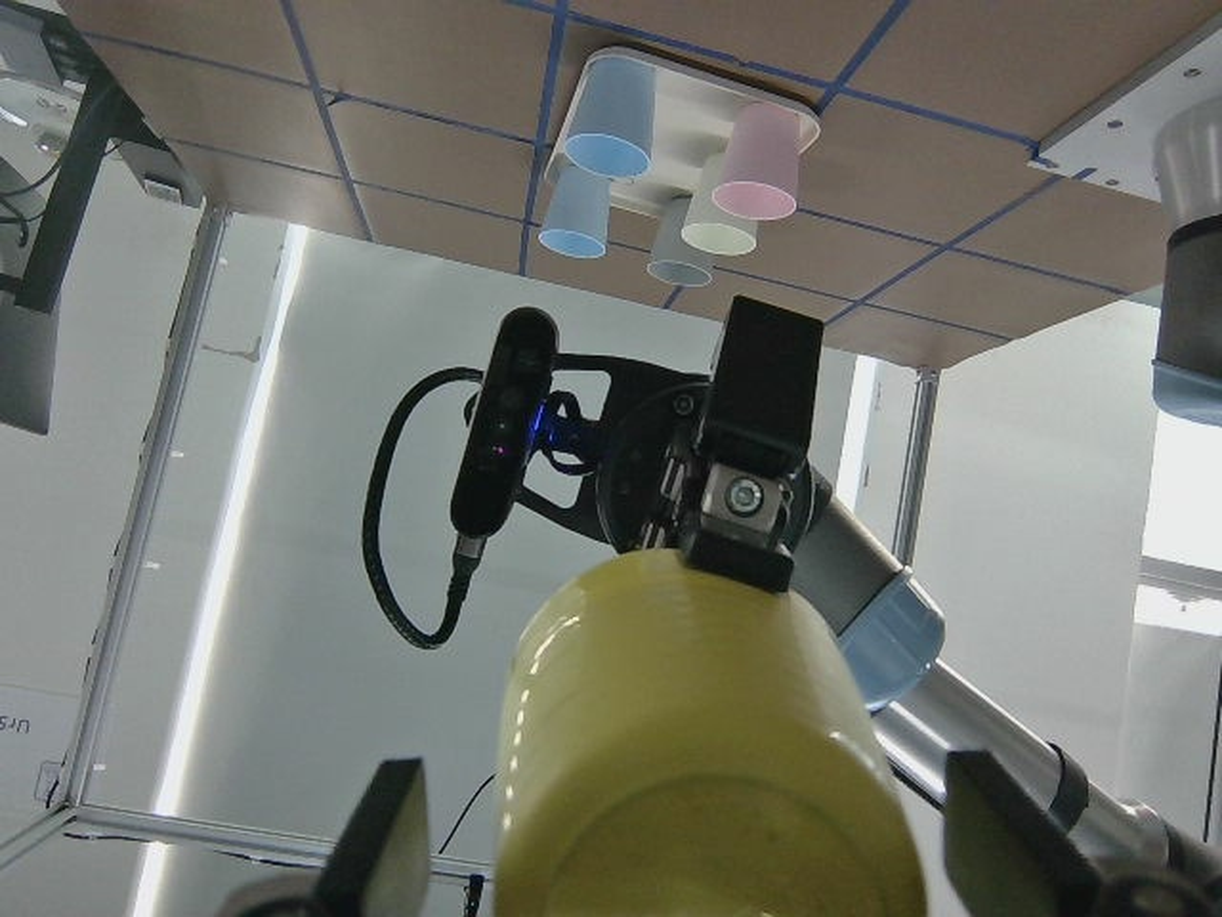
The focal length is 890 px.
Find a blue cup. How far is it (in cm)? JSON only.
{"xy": [608, 142], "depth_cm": 78.0}
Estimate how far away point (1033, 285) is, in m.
1.09
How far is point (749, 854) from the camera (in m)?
0.12
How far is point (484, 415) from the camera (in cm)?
32.8
